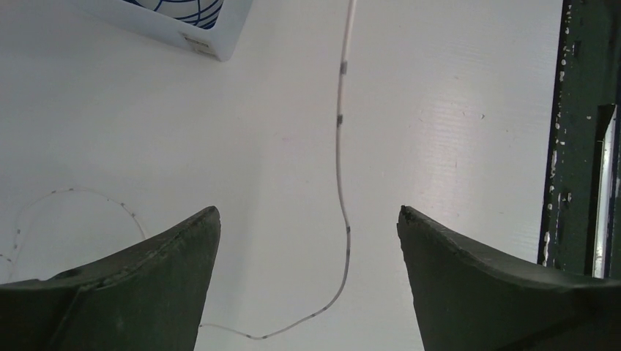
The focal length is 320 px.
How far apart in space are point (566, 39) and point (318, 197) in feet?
0.983

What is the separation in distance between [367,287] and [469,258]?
8.73 inches

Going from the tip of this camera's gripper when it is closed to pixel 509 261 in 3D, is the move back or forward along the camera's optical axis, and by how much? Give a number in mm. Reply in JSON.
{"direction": "back", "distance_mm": 66}

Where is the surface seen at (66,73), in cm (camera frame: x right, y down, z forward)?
(-23.5, -9.9, 29.7)

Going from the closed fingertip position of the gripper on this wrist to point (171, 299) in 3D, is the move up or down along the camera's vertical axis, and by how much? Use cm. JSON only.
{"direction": "down", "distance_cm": 2.0}

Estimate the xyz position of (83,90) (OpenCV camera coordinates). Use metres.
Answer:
(-0.217, -0.082, 0.297)

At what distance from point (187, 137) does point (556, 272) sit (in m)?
0.290

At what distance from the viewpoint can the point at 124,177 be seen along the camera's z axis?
29.2 centimetres

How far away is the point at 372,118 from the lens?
0.305 m

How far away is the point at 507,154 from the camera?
307mm

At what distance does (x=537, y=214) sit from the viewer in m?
0.303

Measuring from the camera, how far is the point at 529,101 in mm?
312

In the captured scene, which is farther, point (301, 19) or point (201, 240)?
point (301, 19)

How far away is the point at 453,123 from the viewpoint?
1.008ft

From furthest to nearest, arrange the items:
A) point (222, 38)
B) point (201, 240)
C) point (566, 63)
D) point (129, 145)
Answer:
point (566, 63) → point (129, 145) → point (222, 38) → point (201, 240)

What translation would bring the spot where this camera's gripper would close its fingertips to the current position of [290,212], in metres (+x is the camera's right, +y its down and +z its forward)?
(-0.019, 0.016, 0.145)

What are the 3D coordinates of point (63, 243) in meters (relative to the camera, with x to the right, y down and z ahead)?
(-0.227, 0.062, 0.285)

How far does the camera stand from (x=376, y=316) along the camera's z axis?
0.950ft

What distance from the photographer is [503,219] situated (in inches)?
11.85

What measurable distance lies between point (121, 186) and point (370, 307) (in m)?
0.257

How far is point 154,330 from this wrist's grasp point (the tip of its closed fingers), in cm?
8.0

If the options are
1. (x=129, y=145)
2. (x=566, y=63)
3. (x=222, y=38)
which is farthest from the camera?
(x=566, y=63)

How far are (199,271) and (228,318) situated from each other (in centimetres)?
19.4

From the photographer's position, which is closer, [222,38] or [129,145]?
[222,38]

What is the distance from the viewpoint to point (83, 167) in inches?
11.45

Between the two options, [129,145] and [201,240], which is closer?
[201,240]

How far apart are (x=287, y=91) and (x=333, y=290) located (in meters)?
0.194
